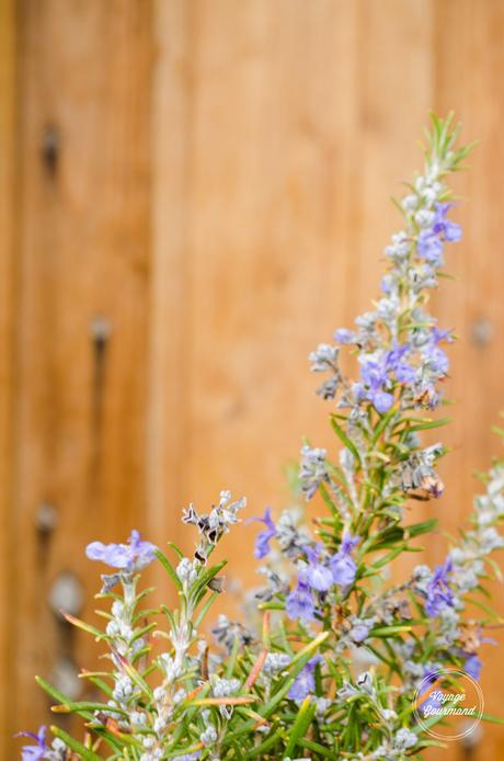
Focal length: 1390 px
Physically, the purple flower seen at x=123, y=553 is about 2.0 centimeters in length.
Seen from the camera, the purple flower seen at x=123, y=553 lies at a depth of 40.2 centimeters.
